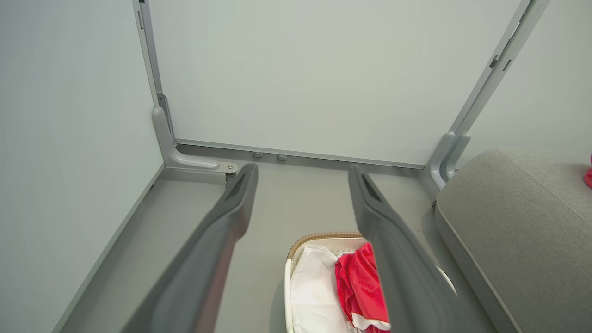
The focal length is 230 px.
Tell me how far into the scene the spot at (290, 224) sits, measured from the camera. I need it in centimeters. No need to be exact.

65 cm from the camera.

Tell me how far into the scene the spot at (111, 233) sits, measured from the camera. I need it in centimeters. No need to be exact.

45 cm from the camera.

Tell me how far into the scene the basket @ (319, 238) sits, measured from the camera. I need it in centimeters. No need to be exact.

46 cm from the camera.

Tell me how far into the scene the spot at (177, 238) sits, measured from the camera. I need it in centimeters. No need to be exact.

56 cm from the camera.

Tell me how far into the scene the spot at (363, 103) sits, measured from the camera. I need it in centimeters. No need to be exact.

71 cm from the camera.

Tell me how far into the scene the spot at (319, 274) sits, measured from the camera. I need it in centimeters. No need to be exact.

48 cm from the camera.

